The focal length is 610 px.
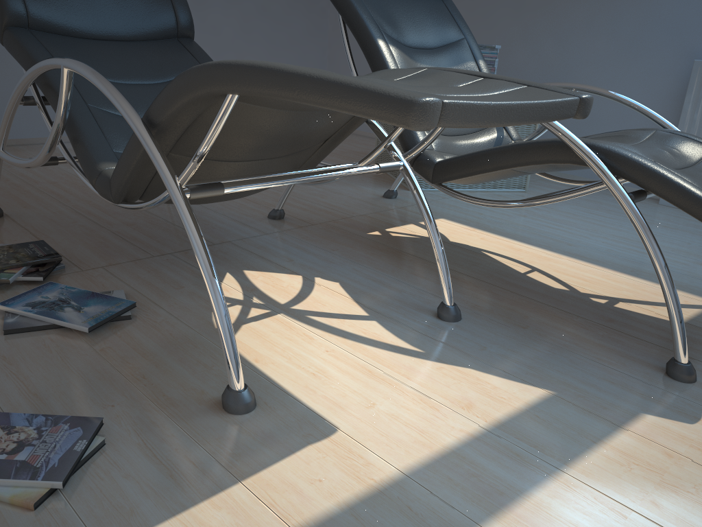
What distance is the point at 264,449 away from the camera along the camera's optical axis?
3.92 ft

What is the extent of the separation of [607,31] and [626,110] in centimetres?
49

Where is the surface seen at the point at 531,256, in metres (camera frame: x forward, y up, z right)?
(2.46, 0.03, 0.73)

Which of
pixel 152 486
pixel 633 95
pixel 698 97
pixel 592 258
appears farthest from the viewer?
pixel 633 95

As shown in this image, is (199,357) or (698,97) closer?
(199,357)

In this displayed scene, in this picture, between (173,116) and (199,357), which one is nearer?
(173,116)

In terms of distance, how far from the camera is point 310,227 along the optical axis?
8.60 ft

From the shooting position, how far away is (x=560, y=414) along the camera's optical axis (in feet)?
4.55

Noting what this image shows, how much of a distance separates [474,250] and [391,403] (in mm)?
1223

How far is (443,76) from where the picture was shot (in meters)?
1.45

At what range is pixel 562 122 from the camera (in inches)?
157

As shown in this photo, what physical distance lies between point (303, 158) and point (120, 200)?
58cm

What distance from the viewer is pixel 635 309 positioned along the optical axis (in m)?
2.01

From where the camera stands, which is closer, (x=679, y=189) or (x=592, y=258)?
(x=679, y=189)

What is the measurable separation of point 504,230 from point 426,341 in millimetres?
1268

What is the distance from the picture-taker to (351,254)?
2320 mm

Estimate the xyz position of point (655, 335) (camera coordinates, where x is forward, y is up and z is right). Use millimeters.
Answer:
(1826, -215, 913)

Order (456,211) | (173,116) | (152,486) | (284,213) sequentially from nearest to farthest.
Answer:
(152,486)
(173,116)
(284,213)
(456,211)

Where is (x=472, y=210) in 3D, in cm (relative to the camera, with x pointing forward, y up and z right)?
(310, 27, 62)

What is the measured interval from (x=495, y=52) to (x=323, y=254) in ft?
6.05

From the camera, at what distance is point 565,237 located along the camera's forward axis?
2744 millimetres

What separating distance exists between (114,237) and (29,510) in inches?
57.5

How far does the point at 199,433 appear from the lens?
1.23 m
